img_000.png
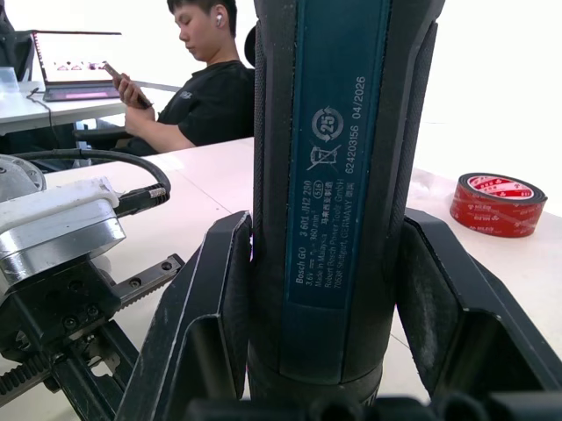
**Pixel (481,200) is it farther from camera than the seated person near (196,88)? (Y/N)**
N.

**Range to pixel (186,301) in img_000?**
0.062 m.

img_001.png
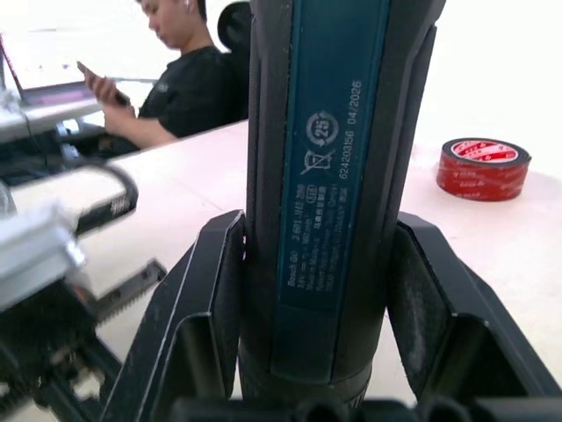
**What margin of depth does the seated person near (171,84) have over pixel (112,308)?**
0.717 m.

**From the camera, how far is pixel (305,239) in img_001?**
0.069 m.

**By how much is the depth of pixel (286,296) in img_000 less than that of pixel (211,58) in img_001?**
0.817 m.

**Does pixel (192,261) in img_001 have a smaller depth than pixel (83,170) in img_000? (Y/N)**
Y.

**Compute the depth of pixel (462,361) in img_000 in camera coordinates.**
0.061 m.

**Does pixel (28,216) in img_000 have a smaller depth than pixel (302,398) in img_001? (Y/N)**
N.

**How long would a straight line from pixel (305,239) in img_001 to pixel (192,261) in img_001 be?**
0.022 m.

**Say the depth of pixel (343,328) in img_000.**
0.078 m.

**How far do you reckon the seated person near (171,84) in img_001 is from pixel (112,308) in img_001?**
0.833 m.

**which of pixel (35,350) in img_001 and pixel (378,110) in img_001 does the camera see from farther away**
Pixel (35,350) in img_001.

